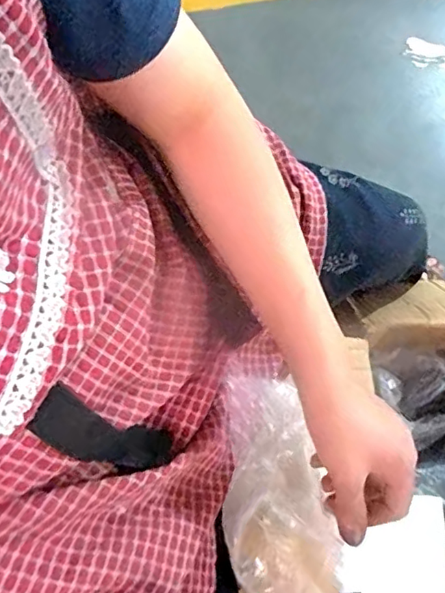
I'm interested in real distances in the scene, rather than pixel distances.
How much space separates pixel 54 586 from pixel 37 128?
29.2 cm

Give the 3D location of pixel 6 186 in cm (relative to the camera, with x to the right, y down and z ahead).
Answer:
(-9.7, -5.0, 24.3)

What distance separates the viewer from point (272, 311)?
0.412m

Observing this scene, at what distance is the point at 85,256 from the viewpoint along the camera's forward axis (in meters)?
0.318

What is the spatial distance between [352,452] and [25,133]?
306 mm

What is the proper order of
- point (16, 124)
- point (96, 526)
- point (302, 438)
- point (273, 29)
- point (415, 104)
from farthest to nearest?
point (273, 29)
point (415, 104)
point (302, 438)
point (96, 526)
point (16, 124)

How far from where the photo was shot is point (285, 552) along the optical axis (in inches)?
18.67

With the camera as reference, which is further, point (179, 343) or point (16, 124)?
point (179, 343)

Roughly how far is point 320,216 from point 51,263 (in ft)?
1.001

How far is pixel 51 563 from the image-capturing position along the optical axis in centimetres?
37.5

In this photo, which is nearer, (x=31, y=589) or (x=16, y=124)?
(x=16, y=124)

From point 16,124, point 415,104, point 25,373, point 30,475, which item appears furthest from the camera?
point 415,104

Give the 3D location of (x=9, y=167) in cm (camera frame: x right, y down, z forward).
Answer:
(-9.4, -5.8, 23.8)

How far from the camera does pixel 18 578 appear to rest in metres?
0.360

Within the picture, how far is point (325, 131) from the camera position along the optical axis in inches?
53.43

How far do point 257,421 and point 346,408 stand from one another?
109 millimetres

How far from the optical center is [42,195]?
0.285 metres

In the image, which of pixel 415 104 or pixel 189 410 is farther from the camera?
pixel 415 104

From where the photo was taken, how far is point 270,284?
403mm

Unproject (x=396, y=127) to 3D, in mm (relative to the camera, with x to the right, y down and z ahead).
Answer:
(427, -416, 1272)

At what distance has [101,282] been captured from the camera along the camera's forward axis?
0.316 m

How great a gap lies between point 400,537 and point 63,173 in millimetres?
500

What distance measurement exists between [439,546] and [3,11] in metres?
0.618
